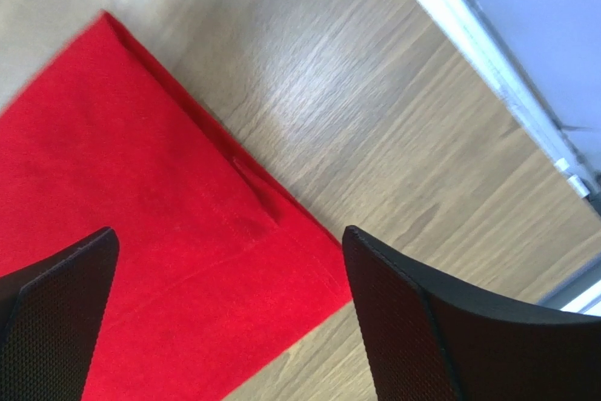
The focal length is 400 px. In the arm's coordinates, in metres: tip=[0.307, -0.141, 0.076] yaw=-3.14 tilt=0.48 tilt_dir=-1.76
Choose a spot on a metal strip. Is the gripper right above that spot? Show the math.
Metal strip: pixel (492, 64)
Going straight down, the gripper lands at: (222, 179)
Gap right in the image ≈ 0.137 m
Gap up in the image ≈ 0.055 m
Image right, in the arm's axes = (cos(yaw), sin(yaw)) = (cos(-3.14), sin(-3.14)) = (-1.000, -0.002)
Image up, in the arm's axes = (-sin(yaw), cos(yaw)) = (0.002, -1.000)
Move = gap right × image right + gap up × image up = 0.137 × (-1.000, -0.002) + 0.055 × (0.002, -1.000) = (-0.137, -0.055) m
Goal = tip + move = (0.307, -0.141) + (-0.137, -0.055) = (0.170, -0.196) m
Distance to move = √((-0.137)² + (-0.055)²) = 0.148 m
Lined up (within 0.02 m)? 0.148 ≥ 0.02, so no
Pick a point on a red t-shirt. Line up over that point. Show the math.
Red t-shirt: pixel (82, 192)
Going straight down, the gripper lands at: (222, 179)
Gap right in the image ≈ -0.071 m
Gap up in the image ≈ -0.003 m
Image right, in the arm's axes = (cos(yaw), sin(yaw)) = (cos(-3.14), sin(-3.14)) = (-1.000, -0.002)
Image up, in the arm's axes = (-sin(yaw), cos(yaw)) = (0.002, -1.000)
Move = gap right × image right + gap up × image up = -0.071 × (-1.000, -0.002) + (-0.003) × (0.002, -1.000) = (0.071, 0.003) m
Goal = tip + move = (0.307, -0.141) + (0.071, 0.003) = (0.378, -0.138) m
Distance to move = √(0.071² + 0.003²) = 0.071 m
Lined up before moving (within 0.02 m)? 0.071 ≥ 0.02, so no
